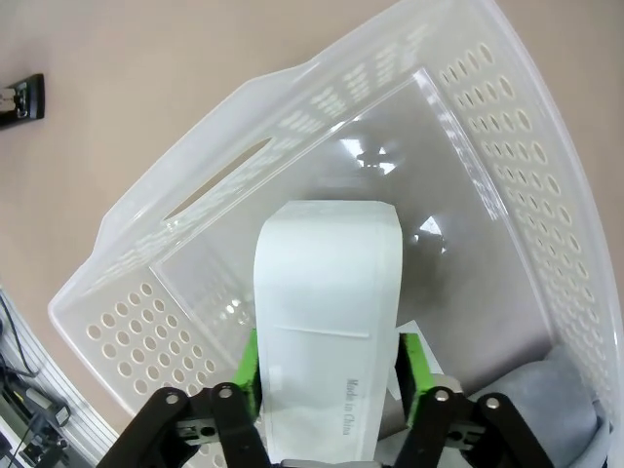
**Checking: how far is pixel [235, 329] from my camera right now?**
0.21 m

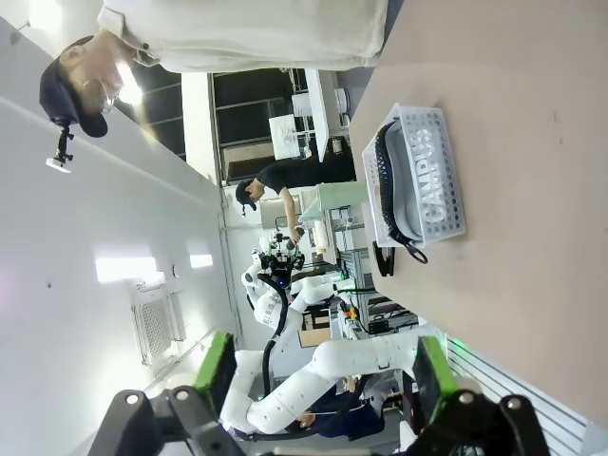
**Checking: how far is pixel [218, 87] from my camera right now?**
5.47 m

